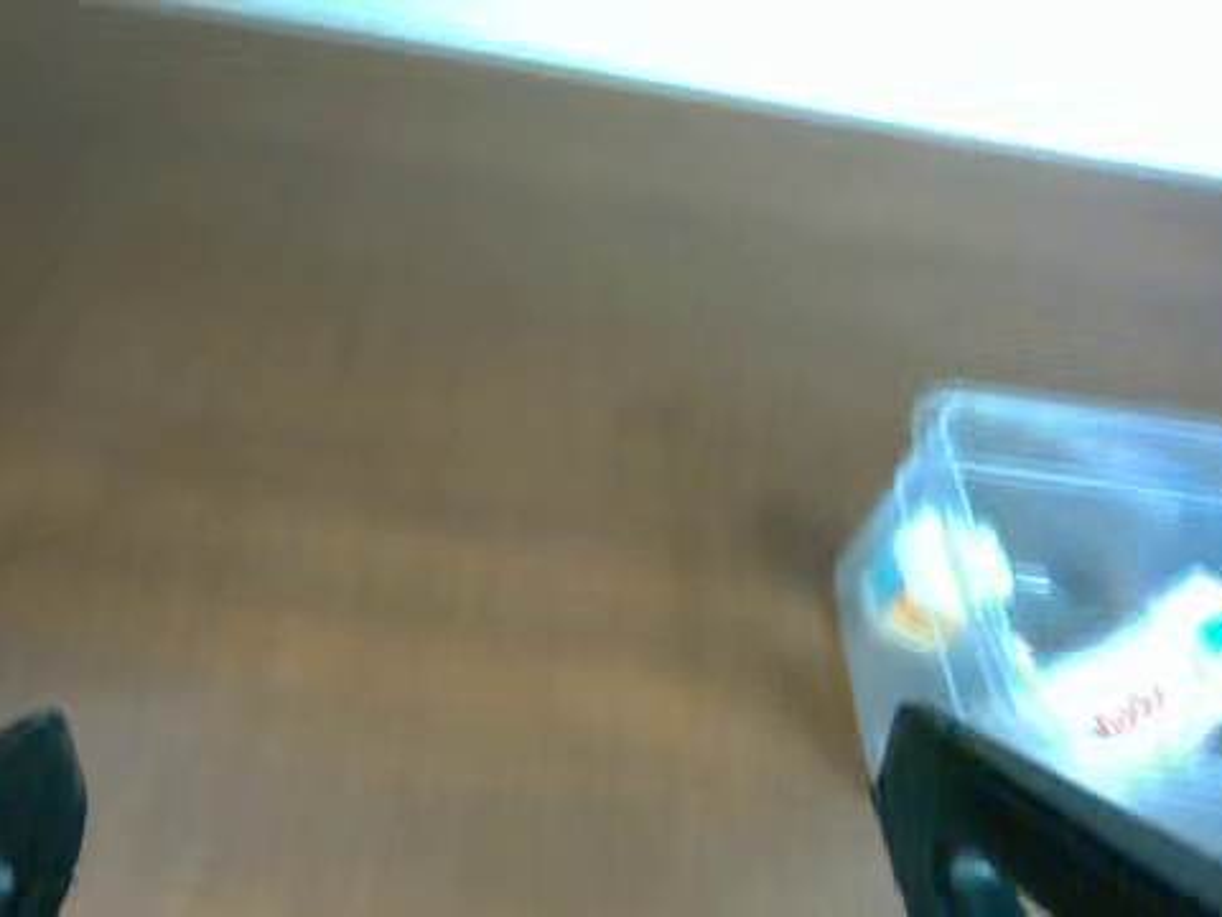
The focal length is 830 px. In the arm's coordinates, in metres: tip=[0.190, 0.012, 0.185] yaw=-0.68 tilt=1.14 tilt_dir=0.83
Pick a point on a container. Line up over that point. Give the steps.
Container: at (1073, 561)
Where the gripper would land: below the picture
Error right in the picture ≈ 0.277 m
Error up in the picture ≈ 0.156 m
Picture right, in the arm's axes = (cos(yaw), sin(yaw)) = (cos(-0.68), sin(-0.68)) = (0.778, -0.629)
Picture up, in the arm's axes = (-sin(yaw), cos(yaw)) = (0.629, 0.778)
Move = error right × picture right + error up × picture up = 0.277 × (0.778, -0.629) + 0.156 × (0.629, 0.778) = (0.314, -0.053) m
New position = tip + move = (0.190, 0.012) + (0.314, -0.053) = (0.504, -0.041) m
Length of the move = √(0.314² + (-0.053)²) = 0.318 m
Lined up to begin with (within 0.02 m)? 0.318 ≥ 0.02, so no
